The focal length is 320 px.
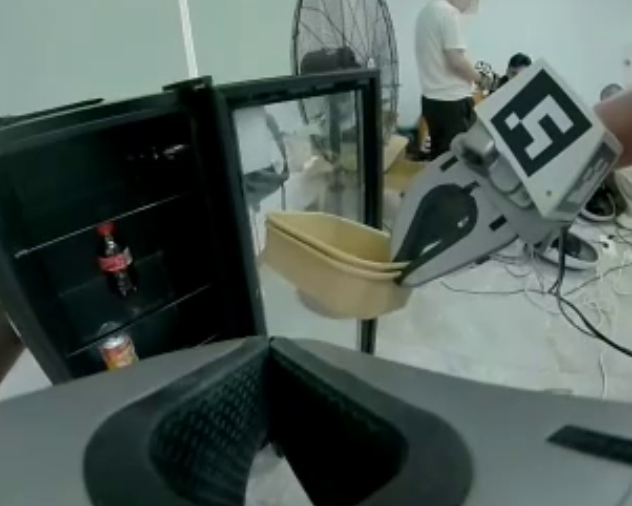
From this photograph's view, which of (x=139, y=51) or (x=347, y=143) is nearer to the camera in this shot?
(x=347, y=143)

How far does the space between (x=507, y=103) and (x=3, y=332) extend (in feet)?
4.040

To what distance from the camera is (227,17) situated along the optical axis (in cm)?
148.4

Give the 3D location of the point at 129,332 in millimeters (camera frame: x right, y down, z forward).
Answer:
(-364, 175, 574)

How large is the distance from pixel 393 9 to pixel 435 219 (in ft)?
13.058

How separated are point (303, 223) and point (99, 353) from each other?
47.9 centimetres

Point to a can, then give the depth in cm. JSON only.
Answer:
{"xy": [112, 351], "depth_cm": 52.9}

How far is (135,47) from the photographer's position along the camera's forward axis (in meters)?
1.055

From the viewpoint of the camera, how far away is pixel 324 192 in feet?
2.276

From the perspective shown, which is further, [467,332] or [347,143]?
[467,332]

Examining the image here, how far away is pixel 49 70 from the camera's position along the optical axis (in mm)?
778

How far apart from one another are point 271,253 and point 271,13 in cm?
229.6

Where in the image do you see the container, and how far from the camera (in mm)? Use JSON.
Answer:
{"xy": [332, 263], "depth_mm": 277}

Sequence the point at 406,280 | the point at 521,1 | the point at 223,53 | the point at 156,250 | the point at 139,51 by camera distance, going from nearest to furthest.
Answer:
the point at 406,280
the point at 156,250
the point at 139,51
the point at 223,53
the point at 521,1

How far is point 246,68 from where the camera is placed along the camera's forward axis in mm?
1746

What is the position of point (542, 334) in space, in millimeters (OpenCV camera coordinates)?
(1018, 403, 1336)

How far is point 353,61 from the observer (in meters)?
1.018

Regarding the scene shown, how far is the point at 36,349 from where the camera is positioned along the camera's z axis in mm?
380

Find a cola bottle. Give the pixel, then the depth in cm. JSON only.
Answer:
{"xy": [108, 263], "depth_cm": 54.4}

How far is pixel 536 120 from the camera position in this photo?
175mm
